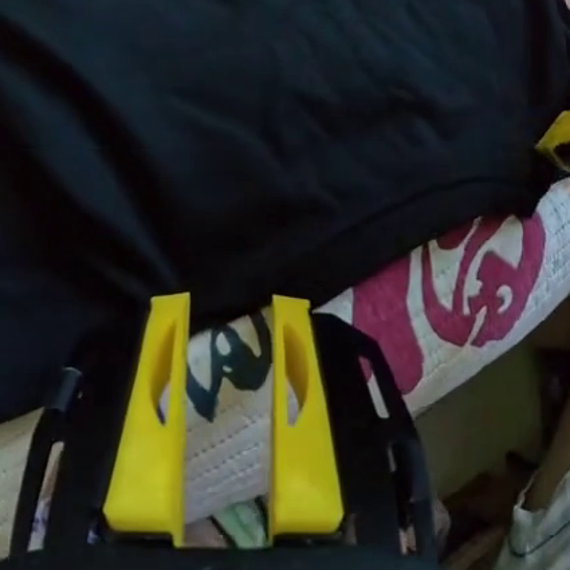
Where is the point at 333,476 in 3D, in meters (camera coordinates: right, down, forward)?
(0.010, 0.037, 0.069)

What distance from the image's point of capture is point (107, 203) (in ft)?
0.518

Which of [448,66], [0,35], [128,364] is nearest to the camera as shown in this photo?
[128,364]

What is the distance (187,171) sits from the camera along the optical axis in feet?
0.552

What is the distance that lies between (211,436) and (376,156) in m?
0.171

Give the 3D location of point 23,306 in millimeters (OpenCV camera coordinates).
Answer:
(-122, 10, 149)

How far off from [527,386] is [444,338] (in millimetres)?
866

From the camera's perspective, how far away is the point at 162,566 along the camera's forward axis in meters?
0.045

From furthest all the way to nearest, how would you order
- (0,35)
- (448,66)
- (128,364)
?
(448,66), (0,35), (128,364)

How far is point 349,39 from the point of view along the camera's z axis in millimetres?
186

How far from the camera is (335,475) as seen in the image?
0.226ft

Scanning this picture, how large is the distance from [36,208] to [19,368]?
7.7cm

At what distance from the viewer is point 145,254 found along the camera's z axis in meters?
0.163

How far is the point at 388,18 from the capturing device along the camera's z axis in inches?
7.58

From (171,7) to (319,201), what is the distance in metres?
0.124

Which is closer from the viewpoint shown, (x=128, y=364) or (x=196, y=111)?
(x=128, y=364)

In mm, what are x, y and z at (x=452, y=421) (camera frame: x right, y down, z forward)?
(393, 307, 797)

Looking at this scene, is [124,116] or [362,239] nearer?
[124,116]

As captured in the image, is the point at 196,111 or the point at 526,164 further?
the point at 526,164

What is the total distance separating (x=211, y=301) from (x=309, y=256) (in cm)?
5.3

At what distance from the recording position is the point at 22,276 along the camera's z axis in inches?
5.87

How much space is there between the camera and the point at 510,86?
8.67 inches

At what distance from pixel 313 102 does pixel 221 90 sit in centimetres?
4.7
